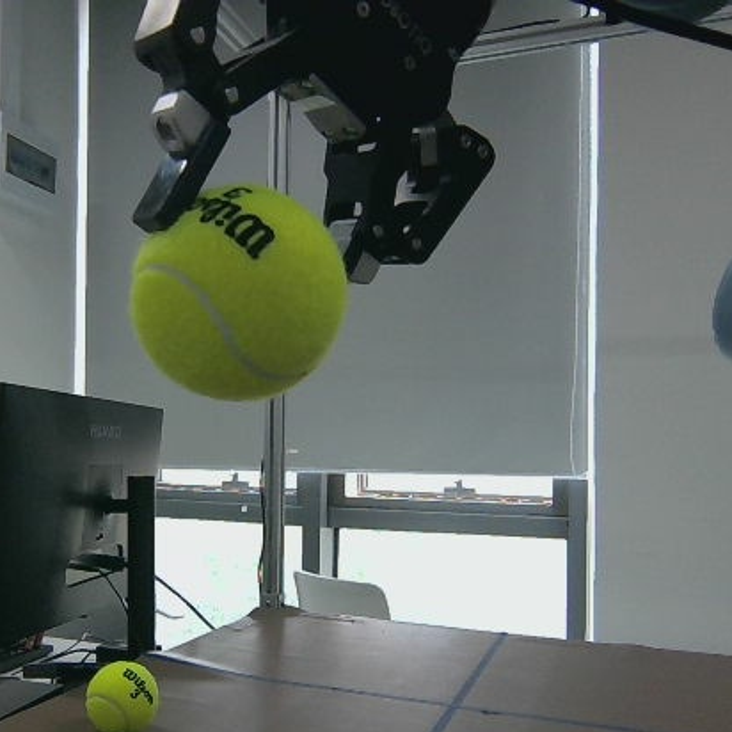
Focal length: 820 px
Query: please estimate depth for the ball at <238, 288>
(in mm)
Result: Roughly 253 millimeters.
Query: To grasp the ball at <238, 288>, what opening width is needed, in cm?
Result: Roughly 7.0 centimeters.
